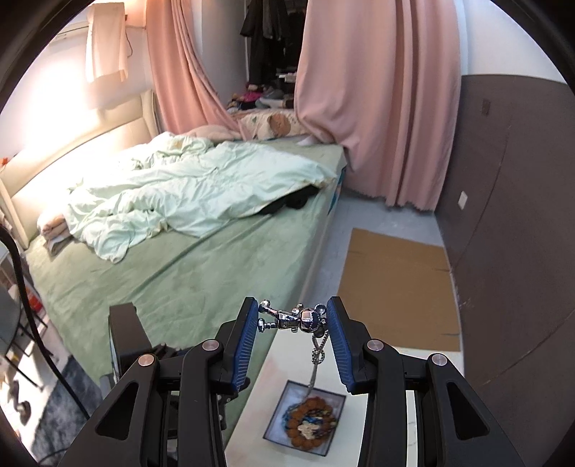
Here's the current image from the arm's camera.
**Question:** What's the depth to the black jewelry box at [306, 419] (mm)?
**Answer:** 290

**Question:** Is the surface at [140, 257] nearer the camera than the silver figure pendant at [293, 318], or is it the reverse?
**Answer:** silver figure pendant at [293, 318]

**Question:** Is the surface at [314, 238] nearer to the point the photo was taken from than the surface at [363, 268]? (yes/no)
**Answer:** Yes.

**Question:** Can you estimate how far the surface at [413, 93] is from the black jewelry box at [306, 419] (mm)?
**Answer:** 1644

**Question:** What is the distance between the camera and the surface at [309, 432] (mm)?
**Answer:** 265

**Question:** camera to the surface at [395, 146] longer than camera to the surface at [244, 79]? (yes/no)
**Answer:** No.

